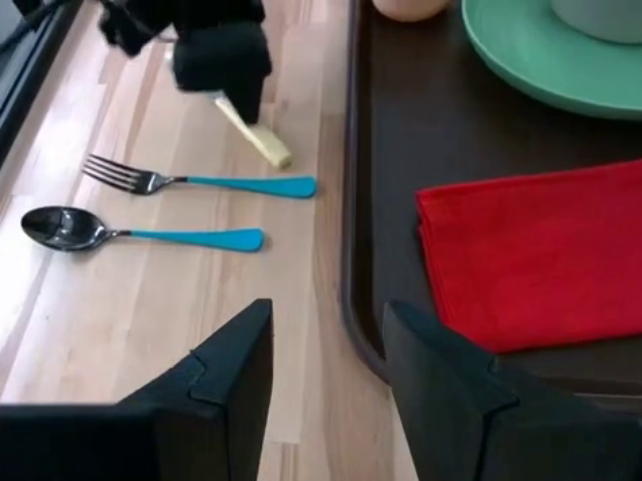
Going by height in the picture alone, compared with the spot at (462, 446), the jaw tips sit higher.
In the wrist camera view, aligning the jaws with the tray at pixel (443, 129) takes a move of 0.112 m to the right and 0.024 m up.
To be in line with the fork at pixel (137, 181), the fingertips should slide 0.150 m to the left.
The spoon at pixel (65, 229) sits 0.315 m from the gripper's fingertips.
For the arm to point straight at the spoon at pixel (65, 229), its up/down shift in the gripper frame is 0.051 m down.
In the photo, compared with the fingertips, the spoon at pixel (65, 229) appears higher.
